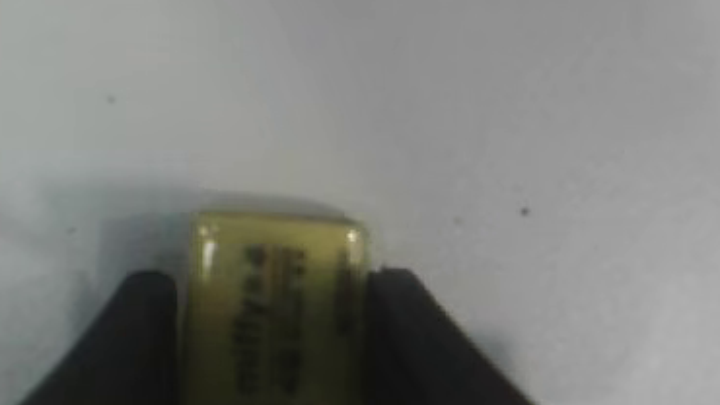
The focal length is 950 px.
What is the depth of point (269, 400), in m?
0.11
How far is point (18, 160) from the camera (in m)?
0.13
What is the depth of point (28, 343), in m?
0.13
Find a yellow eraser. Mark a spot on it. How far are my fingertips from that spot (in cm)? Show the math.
Where the fingertips would meet: at (270, 339), depth ≈ 12.0 cm
Yellow eraser: at (275, 298), depth ≈ 11.4 cm
Forward = object depth − fingertip depth = 11.4 − 12.0 = -0.6 cm
Right of the fingertips ≈ 0.0 cm
Down from the fingertips ≈ -0.7 cm
Total distance = √(forward² + right² + down²) = √((-0.6)² + 0.0² + (-0.7)²) = 0.9 cm
